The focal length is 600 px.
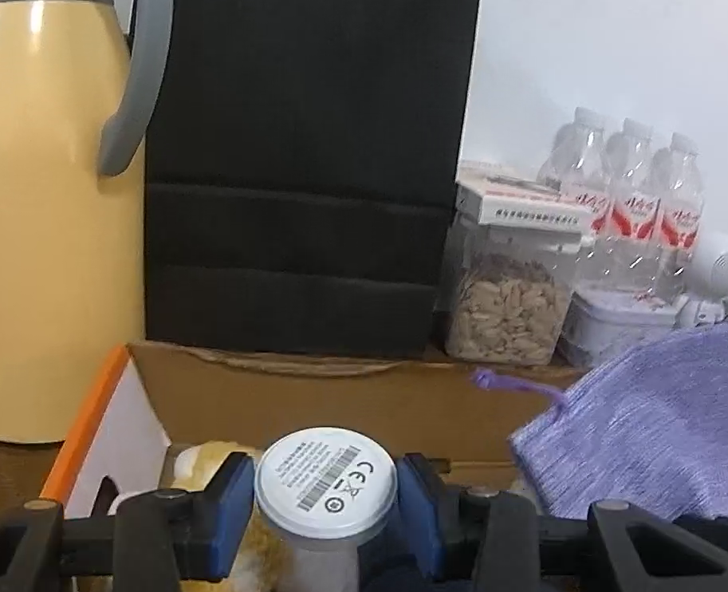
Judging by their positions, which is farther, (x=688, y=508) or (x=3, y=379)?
(x=3, y=379)

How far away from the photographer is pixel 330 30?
403 mm

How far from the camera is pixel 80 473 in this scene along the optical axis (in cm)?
20.5

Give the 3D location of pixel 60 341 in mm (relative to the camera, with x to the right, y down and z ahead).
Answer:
(-166, 24, 296)

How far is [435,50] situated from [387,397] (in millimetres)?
253

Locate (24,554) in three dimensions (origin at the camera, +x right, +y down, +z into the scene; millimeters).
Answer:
(-50, 38, 72)

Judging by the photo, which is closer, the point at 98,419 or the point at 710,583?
the point at 710,583

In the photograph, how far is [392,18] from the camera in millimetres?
401

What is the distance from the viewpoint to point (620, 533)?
0.278 feet

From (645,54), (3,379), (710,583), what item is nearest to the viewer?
(710,583)

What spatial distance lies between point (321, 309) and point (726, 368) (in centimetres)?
31.4

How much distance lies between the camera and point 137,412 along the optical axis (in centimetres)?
28.7

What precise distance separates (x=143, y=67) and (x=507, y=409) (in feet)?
0.895

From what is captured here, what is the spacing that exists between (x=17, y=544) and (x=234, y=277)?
376 mm

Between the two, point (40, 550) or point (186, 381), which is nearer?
point (40, 550)

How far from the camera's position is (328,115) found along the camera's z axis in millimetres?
423

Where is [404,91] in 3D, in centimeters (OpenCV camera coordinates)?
(3.1, -15.0, 42.0)

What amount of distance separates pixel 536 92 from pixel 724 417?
424 mm

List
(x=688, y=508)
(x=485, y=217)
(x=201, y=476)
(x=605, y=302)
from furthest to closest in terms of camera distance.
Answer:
(x=605, y=302) → (x=485, y=217) → (x=201, y=476) → (x=688, y=508)

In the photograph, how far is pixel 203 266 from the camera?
0.444 metres

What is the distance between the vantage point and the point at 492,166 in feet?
1.818

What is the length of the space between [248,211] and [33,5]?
22.5 centimetres

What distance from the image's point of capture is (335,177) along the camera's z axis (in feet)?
1.439
